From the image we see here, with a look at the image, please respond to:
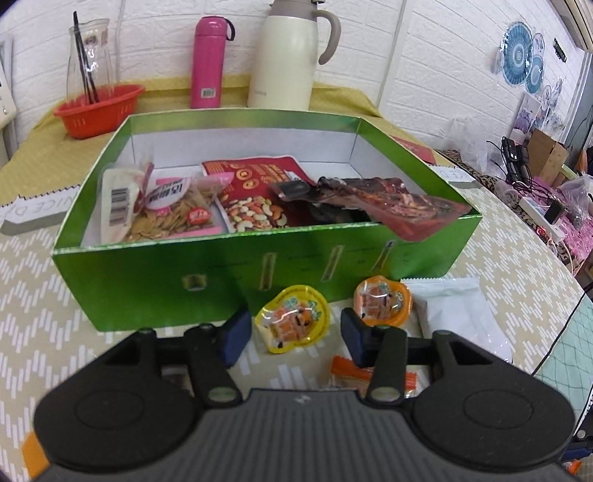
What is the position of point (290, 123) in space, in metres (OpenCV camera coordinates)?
(-0.007, -0.136, 0.301)

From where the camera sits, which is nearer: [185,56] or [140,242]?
[140,242]

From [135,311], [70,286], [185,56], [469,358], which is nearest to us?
[469,358]

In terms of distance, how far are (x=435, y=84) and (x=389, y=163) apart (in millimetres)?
684

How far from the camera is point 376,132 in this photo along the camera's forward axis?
300 mm

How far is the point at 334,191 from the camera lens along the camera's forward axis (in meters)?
0.194

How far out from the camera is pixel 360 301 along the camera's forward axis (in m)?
0.172

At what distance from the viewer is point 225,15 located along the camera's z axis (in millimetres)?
426

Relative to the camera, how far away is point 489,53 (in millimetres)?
657

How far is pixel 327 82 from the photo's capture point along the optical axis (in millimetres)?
617

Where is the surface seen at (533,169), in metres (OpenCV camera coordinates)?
(1.207, -0.374, 0.997)

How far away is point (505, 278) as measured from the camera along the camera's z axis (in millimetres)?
238

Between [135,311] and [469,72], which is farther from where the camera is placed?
[469,72]

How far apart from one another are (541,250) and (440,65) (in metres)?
0.676

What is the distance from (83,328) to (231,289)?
0.359ft

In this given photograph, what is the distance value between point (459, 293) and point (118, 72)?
26.83 inches

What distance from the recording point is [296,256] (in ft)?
0.466

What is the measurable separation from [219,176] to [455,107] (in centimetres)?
94.1

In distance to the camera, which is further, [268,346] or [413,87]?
[413,87]

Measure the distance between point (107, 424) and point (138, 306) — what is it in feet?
0.327

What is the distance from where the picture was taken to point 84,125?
0.327 m

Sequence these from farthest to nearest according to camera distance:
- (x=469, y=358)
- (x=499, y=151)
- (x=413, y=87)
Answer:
(x=499, y=151), (x=413, y=87), (x=469, y=358)

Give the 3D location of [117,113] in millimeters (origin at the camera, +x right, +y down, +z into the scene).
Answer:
(-299, -213, 356)
